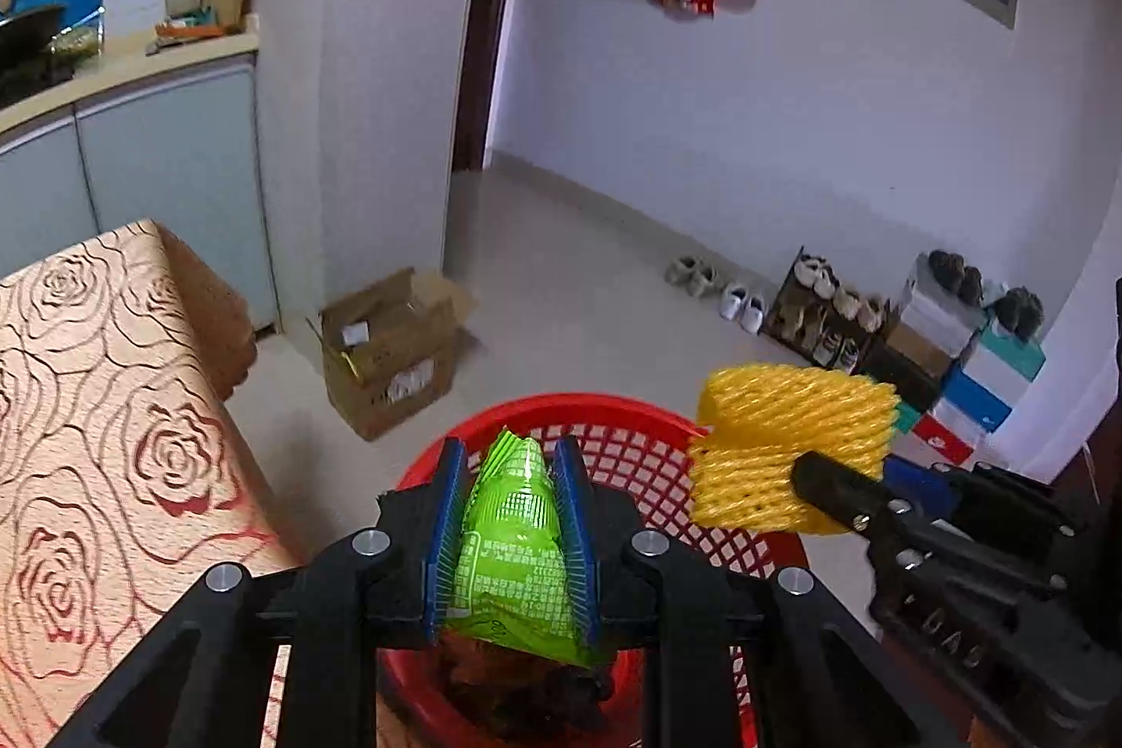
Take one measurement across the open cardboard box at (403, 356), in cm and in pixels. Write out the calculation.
Physical span ≈ 30.3 cm
Opposite edges: (361, 289), (432, 402)
Span in the image = √((432 - 361)² + (402 - 289)²) = 133 px
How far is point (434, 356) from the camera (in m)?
1.04
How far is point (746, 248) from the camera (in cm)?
169.3
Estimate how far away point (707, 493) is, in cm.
15.4
